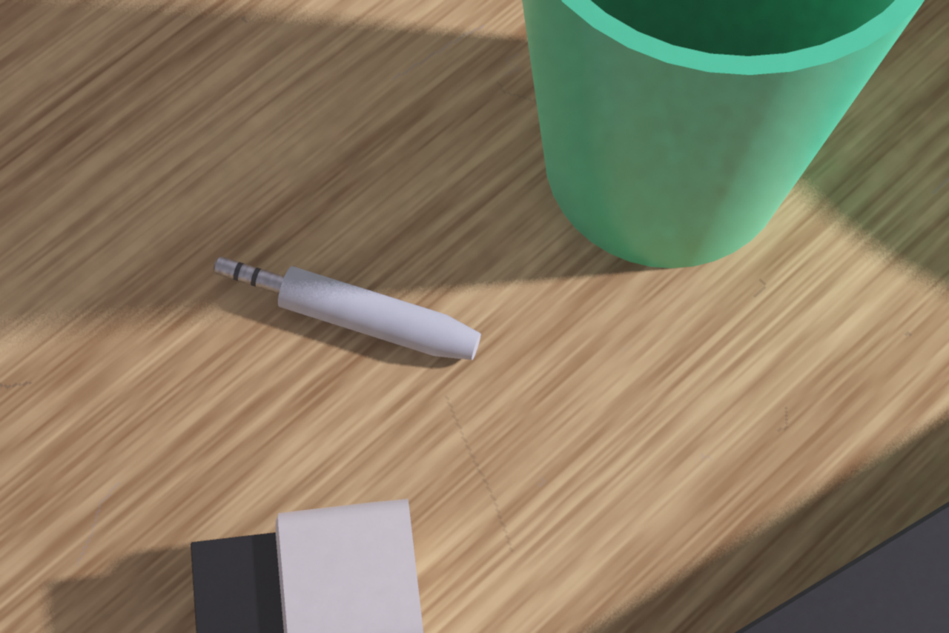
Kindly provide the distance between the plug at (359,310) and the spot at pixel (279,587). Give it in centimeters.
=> 5.5
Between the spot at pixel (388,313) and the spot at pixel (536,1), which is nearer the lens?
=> spot at pixel (536,1)
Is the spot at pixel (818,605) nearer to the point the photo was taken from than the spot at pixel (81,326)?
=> yes
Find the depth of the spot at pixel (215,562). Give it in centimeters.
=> 29.3
